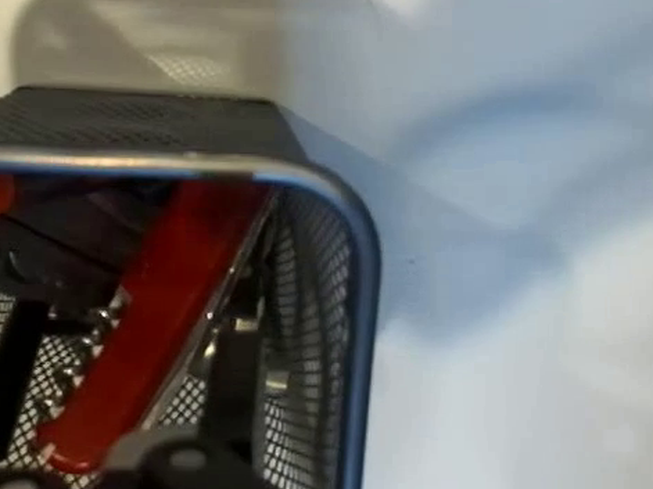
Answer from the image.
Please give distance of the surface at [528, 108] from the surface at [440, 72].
2.6 cm.
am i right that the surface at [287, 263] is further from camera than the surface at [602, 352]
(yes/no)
No.
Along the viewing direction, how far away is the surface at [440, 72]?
26.7 cm.
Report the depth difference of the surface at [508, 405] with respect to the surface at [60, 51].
4.8 cm.
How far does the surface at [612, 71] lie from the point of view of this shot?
26.9 cm.
